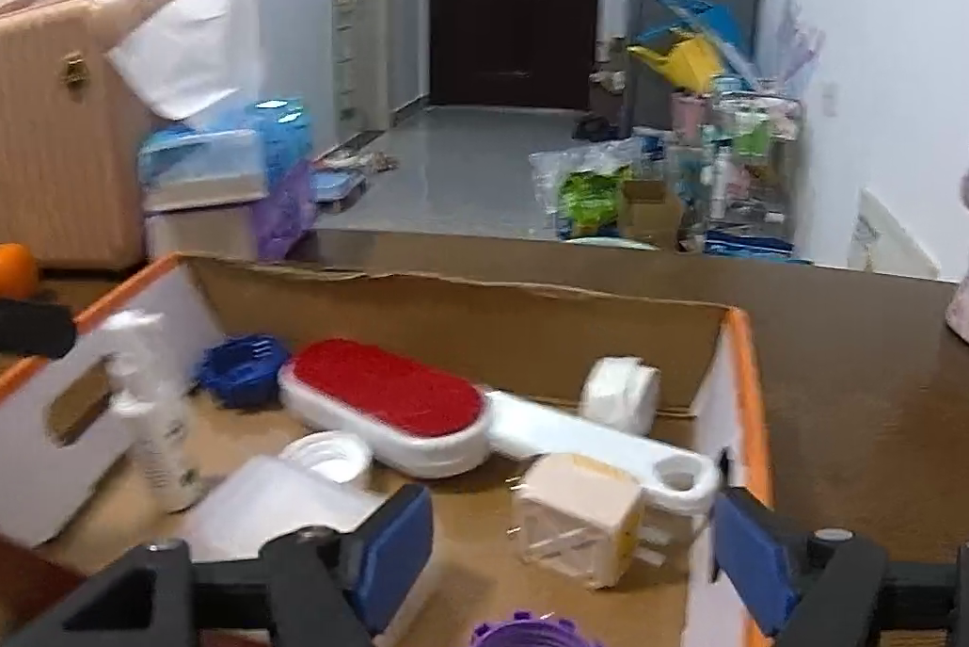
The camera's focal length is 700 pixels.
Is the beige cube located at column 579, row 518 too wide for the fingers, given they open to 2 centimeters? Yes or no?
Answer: Yes.
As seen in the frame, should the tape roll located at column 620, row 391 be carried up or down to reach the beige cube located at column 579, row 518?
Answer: Down.
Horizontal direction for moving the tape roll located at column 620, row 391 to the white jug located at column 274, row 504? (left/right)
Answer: Left.
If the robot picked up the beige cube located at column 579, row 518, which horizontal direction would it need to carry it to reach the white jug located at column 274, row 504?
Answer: Left.
